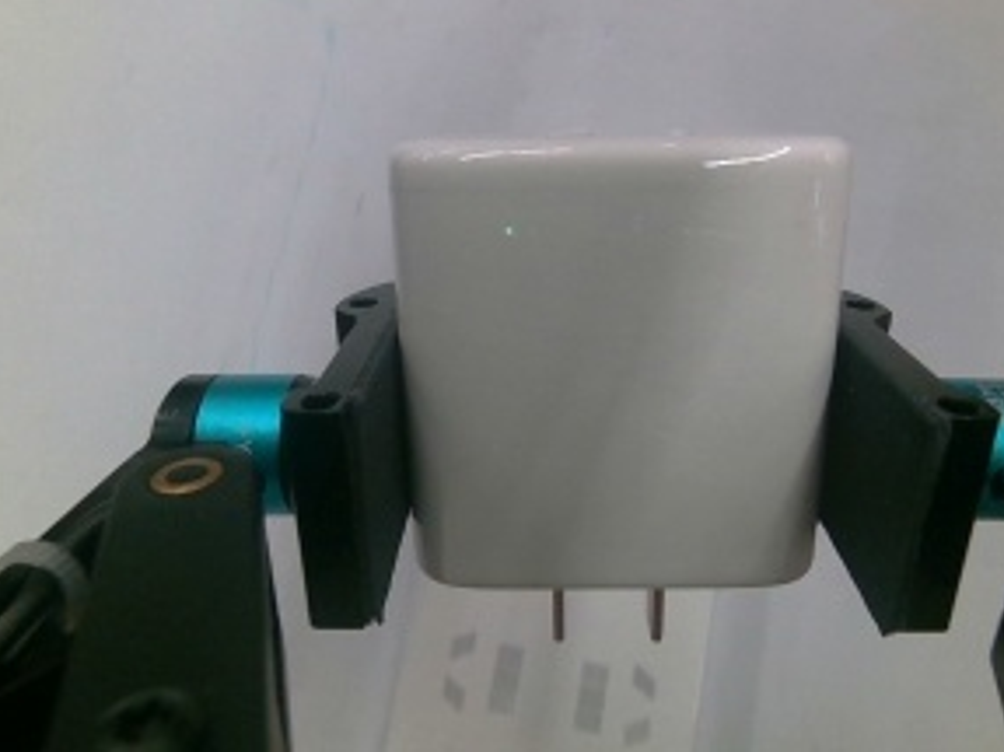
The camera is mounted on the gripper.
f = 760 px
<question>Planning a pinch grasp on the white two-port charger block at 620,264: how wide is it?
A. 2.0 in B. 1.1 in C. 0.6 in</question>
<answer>A</answer>
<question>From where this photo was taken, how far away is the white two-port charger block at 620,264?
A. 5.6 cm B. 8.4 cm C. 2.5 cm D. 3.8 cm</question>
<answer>B</answer>
